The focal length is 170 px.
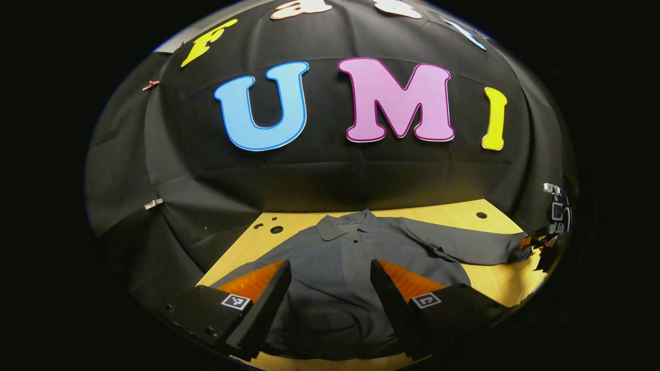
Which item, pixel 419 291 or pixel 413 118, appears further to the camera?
pixel 413 118

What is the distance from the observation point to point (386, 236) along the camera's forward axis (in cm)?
45.7

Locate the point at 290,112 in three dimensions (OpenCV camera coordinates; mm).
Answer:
(-115, -254, 426)

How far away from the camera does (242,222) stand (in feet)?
2.376

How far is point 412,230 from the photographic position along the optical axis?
1.464ft

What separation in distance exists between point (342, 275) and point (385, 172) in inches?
14.54

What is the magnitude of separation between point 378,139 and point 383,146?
2.9 cm

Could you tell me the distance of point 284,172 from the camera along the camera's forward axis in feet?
1.808

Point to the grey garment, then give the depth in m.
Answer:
(335,268), 0.366 m

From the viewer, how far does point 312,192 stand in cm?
60.1

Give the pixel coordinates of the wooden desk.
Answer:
(495, 281)

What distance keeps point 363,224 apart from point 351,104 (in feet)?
1.405

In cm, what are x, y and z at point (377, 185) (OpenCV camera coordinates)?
(16.3, -1.5, 54.4)

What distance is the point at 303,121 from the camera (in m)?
0.439

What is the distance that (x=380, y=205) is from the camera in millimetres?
607

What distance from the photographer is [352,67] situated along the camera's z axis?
0.341 meters

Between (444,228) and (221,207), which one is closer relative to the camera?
(444,228)

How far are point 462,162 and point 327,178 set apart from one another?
1.619 ft

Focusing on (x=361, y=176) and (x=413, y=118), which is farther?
(x=361, y=176)
